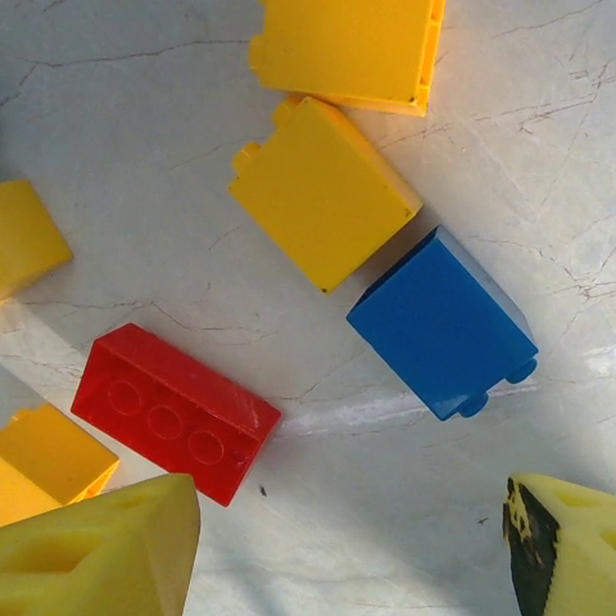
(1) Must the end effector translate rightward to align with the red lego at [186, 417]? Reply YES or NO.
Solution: NO.
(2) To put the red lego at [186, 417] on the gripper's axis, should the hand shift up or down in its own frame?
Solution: You'd move down.
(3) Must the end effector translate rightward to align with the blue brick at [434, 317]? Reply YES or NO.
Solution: YES.
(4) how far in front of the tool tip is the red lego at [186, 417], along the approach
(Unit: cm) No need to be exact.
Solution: Roughly 6 centimetres ahead of the tips.
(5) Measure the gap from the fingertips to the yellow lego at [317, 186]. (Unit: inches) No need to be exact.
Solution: Approximately 3 inches.
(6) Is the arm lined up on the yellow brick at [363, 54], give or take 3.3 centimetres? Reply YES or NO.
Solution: NO.
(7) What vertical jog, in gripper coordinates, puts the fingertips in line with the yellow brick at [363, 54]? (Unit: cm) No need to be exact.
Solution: Go 7 centimetres up.
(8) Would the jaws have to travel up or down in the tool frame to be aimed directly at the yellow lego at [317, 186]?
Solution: Go up.
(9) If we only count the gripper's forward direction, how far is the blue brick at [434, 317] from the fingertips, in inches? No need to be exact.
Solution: Something like 2 inches.
